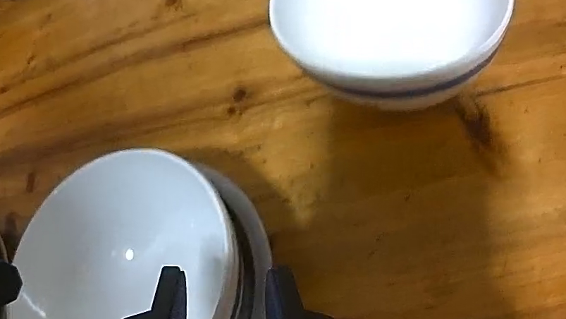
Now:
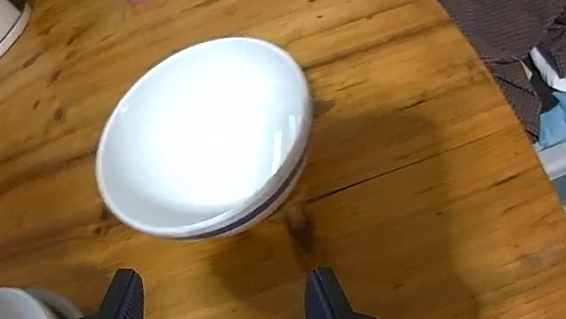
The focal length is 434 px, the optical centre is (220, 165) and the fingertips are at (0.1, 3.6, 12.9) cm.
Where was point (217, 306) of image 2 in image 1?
[386, 193]
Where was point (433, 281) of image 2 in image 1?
out of view
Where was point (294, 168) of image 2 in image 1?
[489, 52]
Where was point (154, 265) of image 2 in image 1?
[308, 146]
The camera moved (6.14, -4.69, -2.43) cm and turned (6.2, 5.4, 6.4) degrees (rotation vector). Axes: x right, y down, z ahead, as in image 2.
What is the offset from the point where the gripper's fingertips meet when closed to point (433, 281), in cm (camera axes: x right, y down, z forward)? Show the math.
Match in image 1: out of view, so can't triangulate
Depth by eye ≈ 17.7 cm
Right of the camera ≈ 9.8 cm
Down from the camera ≈ 5.3 cm
From the fingertips = (right, down, depth) - fingertips = (9.8, 5.3, 17.7) - (0.1, 3.6, 12.9) = (9.7, 1.7, 4.8) cm
Between the fingers? no
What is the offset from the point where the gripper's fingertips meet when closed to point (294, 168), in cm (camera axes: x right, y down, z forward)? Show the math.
Match in image 1: (489, 52)
Lens distortion: too large to triangulate
Depth by eye ≈ 17.8 cm
Right of the camera = (x - centre x) * depth / focal length = (294 - 220) * 17.8 / 434 = 3.0 cm
Down from the camera = (y - centre y) * depth / focal length = (168 - 165) * 17.8 / 434 = 0.1 cm
From the fingertips = (right, down, depth) - fingertips = (3.0, 0.1, 17.8) - (0.1, 3.6, 12.9) = (2.9, -3.5, 4.9) cm
Between the fingers? no
